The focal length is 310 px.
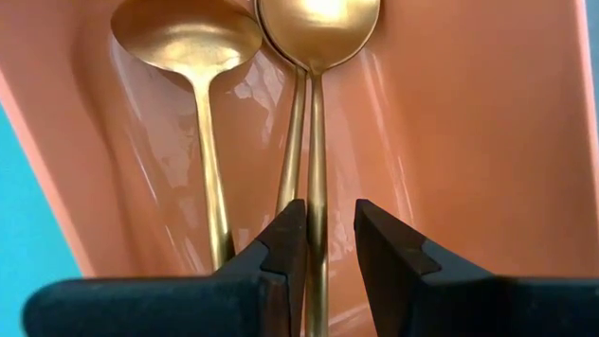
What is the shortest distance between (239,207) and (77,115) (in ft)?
0.226

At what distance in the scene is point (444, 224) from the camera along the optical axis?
139mm

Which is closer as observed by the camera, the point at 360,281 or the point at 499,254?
the point at 499,254

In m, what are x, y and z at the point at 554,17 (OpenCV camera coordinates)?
(0.066, -0.039, 0.078)

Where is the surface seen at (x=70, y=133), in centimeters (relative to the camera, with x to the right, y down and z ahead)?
(-7.1, -1.1, 9.4)

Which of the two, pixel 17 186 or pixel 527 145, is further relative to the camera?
pixel 17 186

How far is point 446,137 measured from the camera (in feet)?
0.400

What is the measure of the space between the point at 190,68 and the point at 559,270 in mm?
135

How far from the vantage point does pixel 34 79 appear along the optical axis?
3.30 inches

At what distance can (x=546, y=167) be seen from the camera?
91 millimetres

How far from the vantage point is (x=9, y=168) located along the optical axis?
12.1 cm

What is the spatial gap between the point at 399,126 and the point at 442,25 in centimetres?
4.9

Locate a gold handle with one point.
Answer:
[318, 188]

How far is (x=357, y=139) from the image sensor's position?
0.475 feet

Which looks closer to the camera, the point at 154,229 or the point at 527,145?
the point at 527,145

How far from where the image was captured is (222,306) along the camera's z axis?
0.112ft

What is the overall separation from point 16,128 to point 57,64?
0.101 ft

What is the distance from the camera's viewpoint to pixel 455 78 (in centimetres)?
11.0
